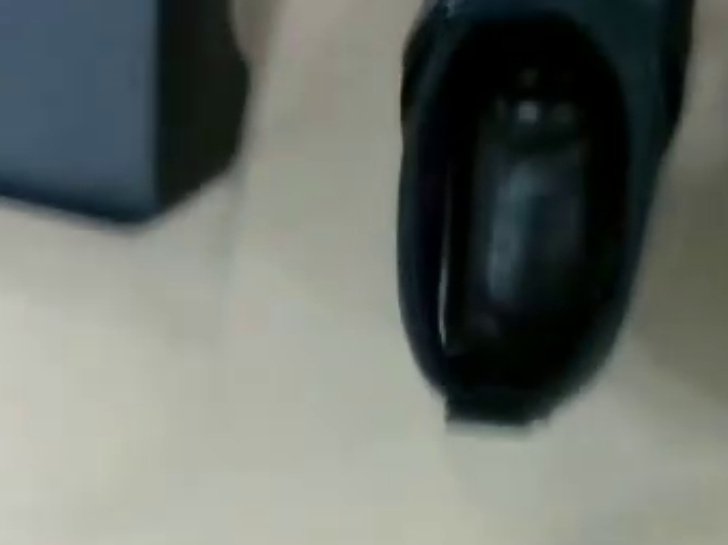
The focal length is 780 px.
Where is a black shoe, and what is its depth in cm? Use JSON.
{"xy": [550, 46], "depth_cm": 17.9}
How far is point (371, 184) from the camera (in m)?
0.290
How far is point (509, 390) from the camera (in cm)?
20.7
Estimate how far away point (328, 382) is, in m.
0.319
